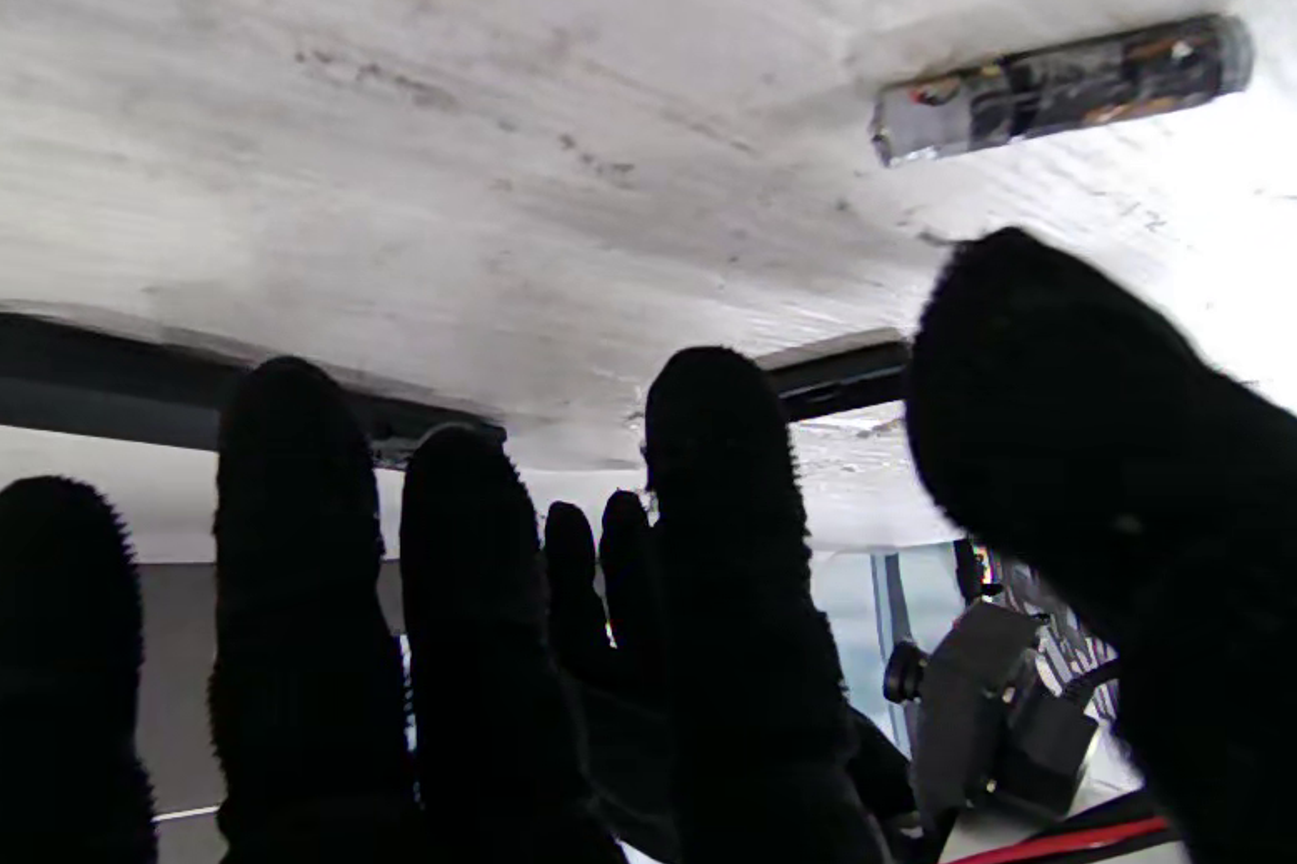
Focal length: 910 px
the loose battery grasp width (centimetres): 1.1
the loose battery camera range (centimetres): 11.2
